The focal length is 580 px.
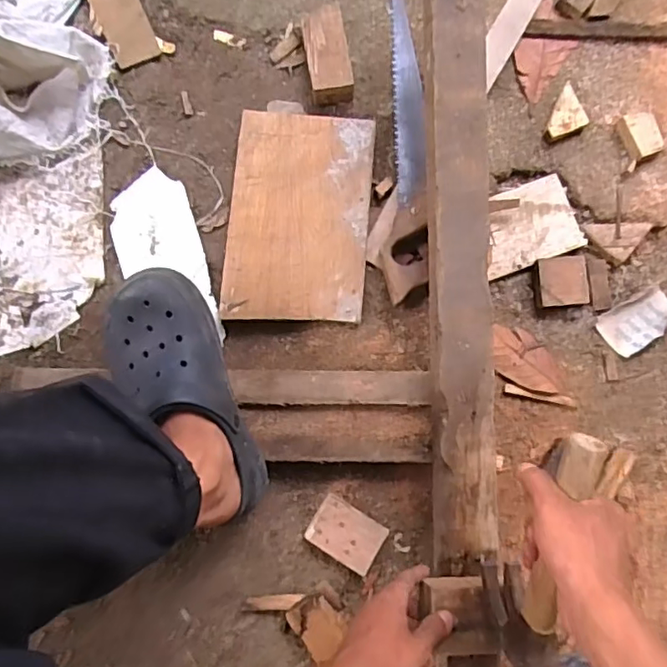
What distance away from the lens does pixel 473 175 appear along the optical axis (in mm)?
610

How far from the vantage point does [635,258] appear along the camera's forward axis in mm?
748

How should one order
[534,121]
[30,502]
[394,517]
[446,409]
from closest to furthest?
[30,502]
[446,409]
[394,517]
[534,121]

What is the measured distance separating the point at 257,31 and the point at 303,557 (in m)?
0.67

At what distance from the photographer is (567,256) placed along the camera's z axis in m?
0.73

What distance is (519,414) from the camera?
2.269 feet

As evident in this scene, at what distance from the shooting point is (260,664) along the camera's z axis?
633mm

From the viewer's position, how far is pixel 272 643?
638mm

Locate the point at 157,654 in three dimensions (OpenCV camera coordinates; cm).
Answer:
(-19.4, 35.3, 63.7)

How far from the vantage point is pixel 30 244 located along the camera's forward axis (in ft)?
2.34

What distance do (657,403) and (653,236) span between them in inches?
8.52

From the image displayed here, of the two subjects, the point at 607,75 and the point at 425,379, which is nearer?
the point at 425,379

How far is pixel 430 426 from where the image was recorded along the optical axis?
2.096 ft

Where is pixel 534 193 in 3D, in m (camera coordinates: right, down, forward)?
(0.257, -0.179, 0.741)

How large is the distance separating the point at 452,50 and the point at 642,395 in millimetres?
460

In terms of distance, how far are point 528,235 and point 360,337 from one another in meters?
0.25

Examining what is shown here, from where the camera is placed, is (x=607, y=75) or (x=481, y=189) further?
(x=607, y=75)

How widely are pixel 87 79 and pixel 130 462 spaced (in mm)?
540

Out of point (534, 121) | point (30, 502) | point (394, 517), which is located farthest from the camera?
point (534, 121)

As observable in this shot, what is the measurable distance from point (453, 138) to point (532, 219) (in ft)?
0.62

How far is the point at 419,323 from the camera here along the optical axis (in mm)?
709

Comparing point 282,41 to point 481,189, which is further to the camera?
point 282,41

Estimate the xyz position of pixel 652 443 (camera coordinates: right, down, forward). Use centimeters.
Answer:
(38.0, 13.1, 69.0)
